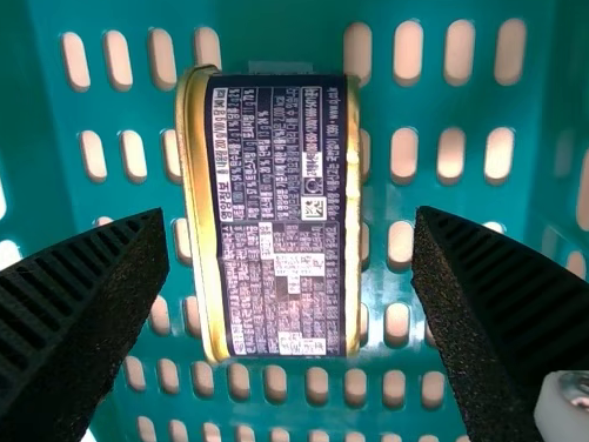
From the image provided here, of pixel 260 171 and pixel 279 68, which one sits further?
pixel 279 68

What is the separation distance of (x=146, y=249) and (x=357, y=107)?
70 mm

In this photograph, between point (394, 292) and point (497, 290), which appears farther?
point (394, 292)

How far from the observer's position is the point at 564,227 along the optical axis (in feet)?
0.507

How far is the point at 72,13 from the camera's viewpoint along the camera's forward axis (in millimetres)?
174

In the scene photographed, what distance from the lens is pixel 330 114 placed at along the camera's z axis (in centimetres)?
12.5

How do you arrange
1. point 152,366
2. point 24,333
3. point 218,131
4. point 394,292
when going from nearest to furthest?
point 24,333, point 218,131, point 394,292, point 152,366

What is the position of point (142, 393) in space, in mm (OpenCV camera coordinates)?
(-77, 88, 238)

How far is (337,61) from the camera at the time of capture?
16.8 centimetres

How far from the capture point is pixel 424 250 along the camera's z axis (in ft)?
0.402

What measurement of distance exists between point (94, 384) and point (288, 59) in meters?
0.125

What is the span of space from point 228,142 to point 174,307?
4.45 inches

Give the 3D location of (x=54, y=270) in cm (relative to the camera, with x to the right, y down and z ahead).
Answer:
(-5.2, 1.1, 10.3)

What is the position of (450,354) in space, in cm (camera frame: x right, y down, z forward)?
(3.6, 3.1, 10.4)

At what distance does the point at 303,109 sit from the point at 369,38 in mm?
58

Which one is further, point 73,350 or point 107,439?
point 107,439

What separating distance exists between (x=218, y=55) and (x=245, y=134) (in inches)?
2.39

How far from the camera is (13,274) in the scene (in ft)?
0.327

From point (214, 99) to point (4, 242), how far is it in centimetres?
10.5

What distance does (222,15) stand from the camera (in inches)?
6.59

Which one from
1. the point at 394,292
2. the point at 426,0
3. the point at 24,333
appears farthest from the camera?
the point at 394,292

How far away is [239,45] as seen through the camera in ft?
0.559

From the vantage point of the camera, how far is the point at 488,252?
0.107 meters
